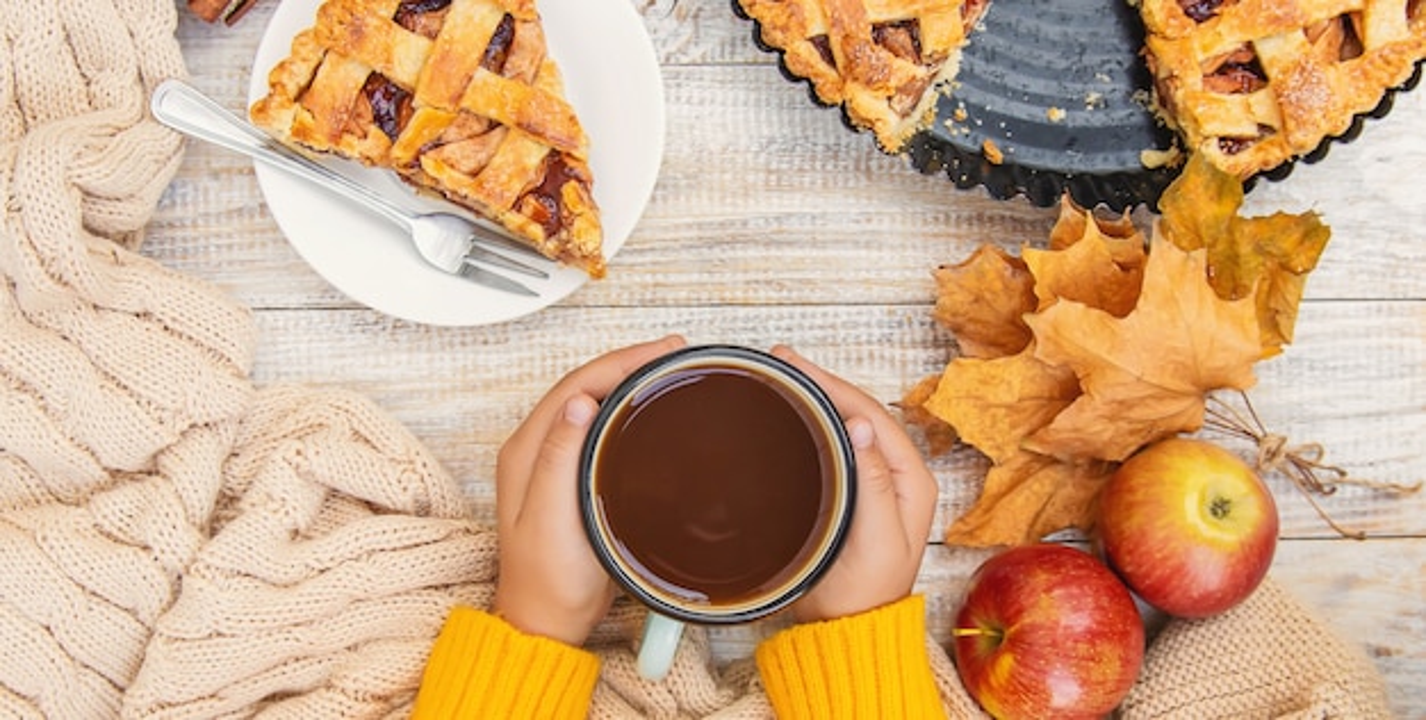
(1) How far is it from the fork handle @ (256,144) over to the silver fork @ (422,226) (mm)?
Solution: 64 mm
(2) How far is it from the red apple @ (1187,527) over to the white mug @ (714,491) (mm)?
Solution: 173 mm
(3) How far is it from pixel (593,85) over to pixel (1101,197) (mm)?
Solution: 187 mm
(4) How far is it from pixel (231,69) over to pixel (611,187) (mm)?
Solution: 150 mm
(5) Estimate the camera's range to the white mug. I need it in mm.
Solution: 696 mm
(6) What is the distance between the camera and the fork handle @ (256,144) (mm)?
Solution: 753 mm
